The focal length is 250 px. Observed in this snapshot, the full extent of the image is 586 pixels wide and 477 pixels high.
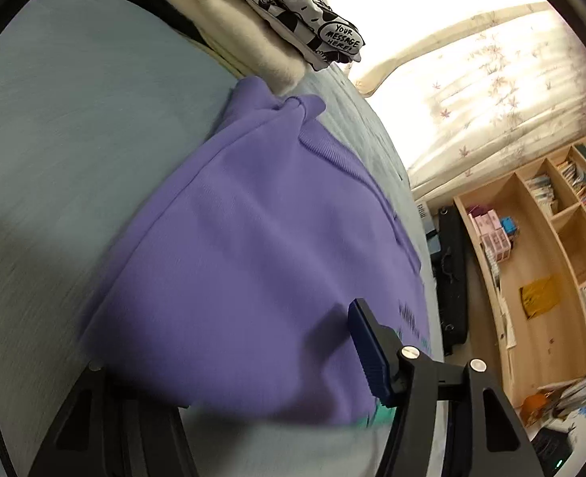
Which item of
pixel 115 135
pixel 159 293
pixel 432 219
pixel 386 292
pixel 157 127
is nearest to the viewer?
pixel 159 293

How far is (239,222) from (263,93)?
14.2 centimetres

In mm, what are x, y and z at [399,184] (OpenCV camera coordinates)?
(369, -187, 784)

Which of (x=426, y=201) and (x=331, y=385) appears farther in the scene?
(x=426, y=201)

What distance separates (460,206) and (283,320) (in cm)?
143.3

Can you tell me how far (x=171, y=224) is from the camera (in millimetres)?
80

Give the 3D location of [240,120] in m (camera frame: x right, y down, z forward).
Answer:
(-0.032, -0.072, 0.135)

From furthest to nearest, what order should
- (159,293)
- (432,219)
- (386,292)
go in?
(432,219) → (386,292) → (159,293)

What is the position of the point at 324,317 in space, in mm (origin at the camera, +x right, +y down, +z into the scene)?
(15, 36, 108)

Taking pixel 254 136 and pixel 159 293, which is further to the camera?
pixel 254 136

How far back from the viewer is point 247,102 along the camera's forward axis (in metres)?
0.162

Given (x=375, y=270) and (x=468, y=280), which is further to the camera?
(x=468, y=280)

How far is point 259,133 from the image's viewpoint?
0.443 ft

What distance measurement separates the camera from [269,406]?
7.6 cm

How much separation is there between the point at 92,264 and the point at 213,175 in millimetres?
65

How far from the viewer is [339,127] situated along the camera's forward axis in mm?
453

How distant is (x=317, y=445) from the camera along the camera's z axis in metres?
0.127

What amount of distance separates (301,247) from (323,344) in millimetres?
48

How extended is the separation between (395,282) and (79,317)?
20.6cm

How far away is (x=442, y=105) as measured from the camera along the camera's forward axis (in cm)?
101.1

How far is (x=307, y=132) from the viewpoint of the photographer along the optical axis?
0.206 meters

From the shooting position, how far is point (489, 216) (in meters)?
1.072

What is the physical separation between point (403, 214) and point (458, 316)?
0.675 meters
